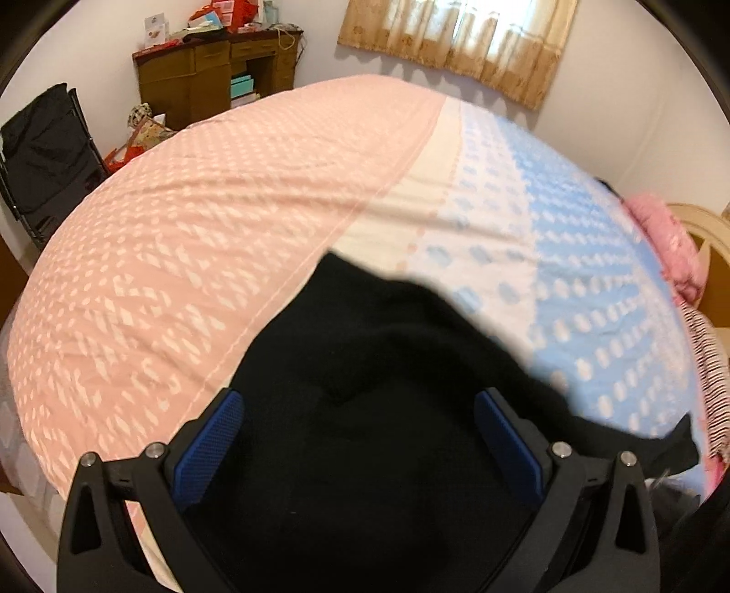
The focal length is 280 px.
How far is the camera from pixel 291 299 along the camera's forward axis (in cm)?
21.5

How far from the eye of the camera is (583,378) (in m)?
0.237

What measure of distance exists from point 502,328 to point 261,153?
366mm

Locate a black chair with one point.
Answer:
(41, 159)

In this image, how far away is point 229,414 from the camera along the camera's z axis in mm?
92

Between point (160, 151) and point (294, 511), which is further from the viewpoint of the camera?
point (160, 151)

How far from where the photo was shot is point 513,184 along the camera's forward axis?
0.465 m

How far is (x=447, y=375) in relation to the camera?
180mm

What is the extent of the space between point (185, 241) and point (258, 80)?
218.9 centimetres

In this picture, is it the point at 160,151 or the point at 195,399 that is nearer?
the point at 195,399

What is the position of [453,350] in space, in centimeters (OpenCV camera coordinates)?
(6.6, 2.6, 18.0)

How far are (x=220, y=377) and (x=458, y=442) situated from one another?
162 mm

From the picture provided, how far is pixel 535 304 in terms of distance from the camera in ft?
0.922

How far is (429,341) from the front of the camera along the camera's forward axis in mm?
182

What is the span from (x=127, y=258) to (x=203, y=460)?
0.751ft

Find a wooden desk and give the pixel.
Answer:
[205, 77]

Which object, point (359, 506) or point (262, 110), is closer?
point (359, 506)

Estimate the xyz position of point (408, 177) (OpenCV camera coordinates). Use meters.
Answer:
(0.075, -0.194, 0.368)

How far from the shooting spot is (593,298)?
321mm
